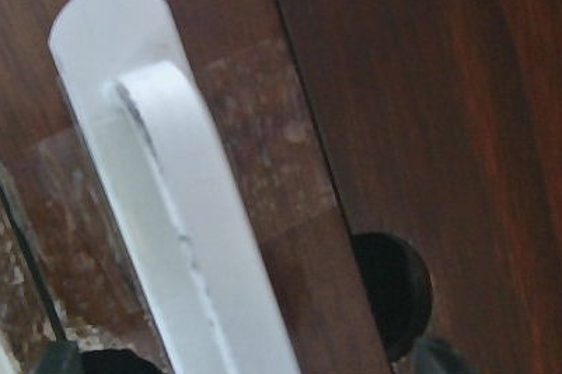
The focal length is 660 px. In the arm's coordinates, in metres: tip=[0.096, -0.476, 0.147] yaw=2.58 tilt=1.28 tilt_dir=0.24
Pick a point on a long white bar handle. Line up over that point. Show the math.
Long white bar handle: pixel (147, 128)
Spot straight below the gripper: (245, 348)
Offset right in the picture ≈ -0.029 m
Offset up in the picture ≈ 0.056 m
Picture right, in the arm's axes = (cos(yaw), sin(yaw)) = (cos(2.58), sin(2.58)) = (-0.846, 0.533)
Picture up, in the arm's axes = (-sin(yaw), cos(yaw)) = (-0.533, -0.846)
Move = offset right * picture right + offset up * picture up = -0.029 * (-0.846, 0.533) + 0.056 * (-0.533, -0.846) = (-0.005, -0.063) m
Target = tip + move = (0.096, -0.476) + (-0.005, -0.063) = (0.091, -0.539) m
Distance to move = sqrt((-0.005)^2 + (-0.063)^2) = 0.063 m
Lined up before the move (within 0.02 m)? 0.063 >= 0.02, so no
